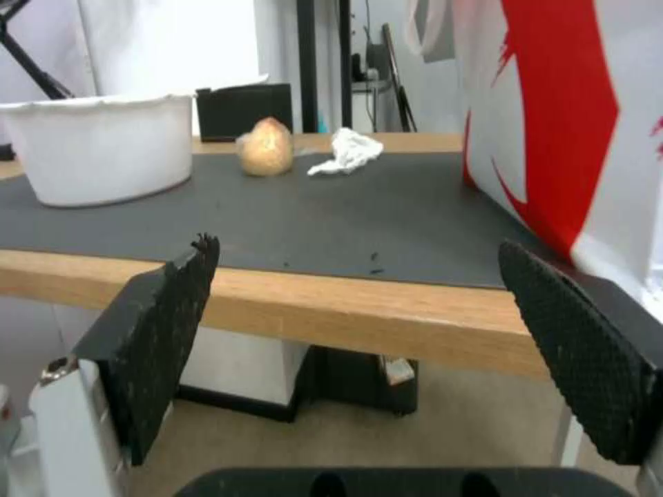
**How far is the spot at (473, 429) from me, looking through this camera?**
115.7 centimetres

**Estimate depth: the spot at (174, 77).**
96.3 centimetres

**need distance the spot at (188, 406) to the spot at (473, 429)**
101.8 centimetres

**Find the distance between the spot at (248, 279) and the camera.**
25.2 centimetres

